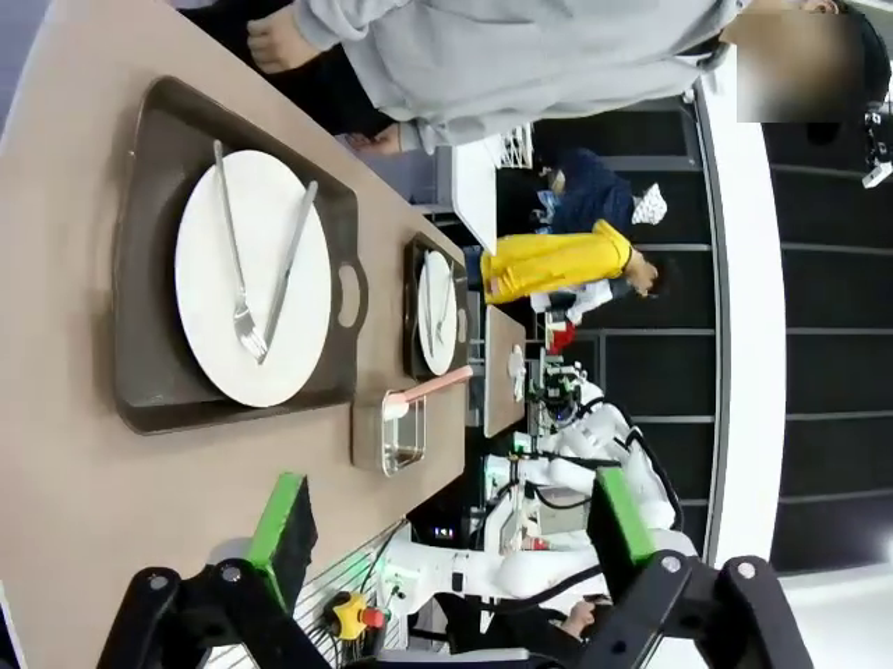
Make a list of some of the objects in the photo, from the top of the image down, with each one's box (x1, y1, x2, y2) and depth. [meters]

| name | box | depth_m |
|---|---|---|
| brown serving tray | [113, 77, 368, 435] | 0.373 |
| silver fork | [213, 139, 268, 364] | 0.479 |
| white round plate | [174, 151, 332, 407] | 0.481 |
| silver knife | [264, 181, 318, 351] | 0.534 |
| brown serving tray | [403, 233, 469, 380] | 0.946 |
| white round plate | [417, 251, 458, 376] | 1.052 |
| pink handled brush | [385, 365, 473, 407] | 0.723 |
| red emergency stop button | [360, 608, 385, 629] | 0.875 |

